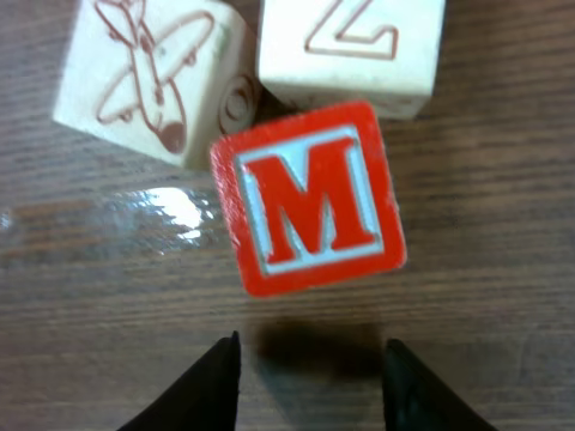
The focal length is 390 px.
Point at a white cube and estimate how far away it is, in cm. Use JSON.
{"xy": [347, 49], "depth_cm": 6.5}
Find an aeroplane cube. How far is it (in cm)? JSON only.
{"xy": [162, 89], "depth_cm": 6.9}
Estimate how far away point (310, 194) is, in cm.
6.7
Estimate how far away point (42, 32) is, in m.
0.104
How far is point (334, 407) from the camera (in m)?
0.102
